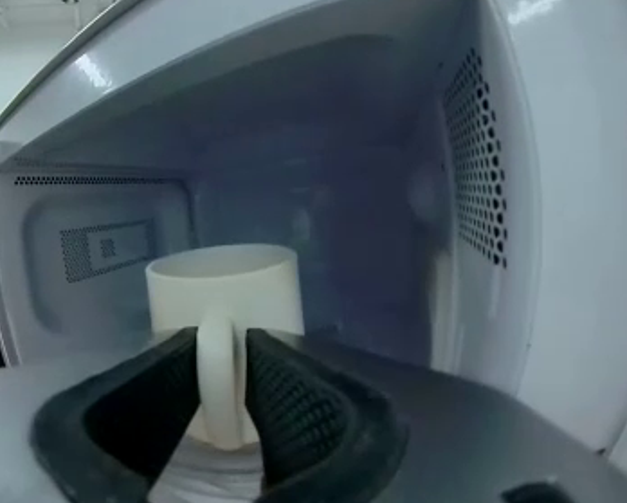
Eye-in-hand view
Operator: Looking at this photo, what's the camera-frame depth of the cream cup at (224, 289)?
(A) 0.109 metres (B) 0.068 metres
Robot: A
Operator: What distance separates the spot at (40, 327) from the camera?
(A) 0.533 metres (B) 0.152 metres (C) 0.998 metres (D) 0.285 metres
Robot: B
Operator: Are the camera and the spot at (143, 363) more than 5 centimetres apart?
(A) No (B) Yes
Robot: B
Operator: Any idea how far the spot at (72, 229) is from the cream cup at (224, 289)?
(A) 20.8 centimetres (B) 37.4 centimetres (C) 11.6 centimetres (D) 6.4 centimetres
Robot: A
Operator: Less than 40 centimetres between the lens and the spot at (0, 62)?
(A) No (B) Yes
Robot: A
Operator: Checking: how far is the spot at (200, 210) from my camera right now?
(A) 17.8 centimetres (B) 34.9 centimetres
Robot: B
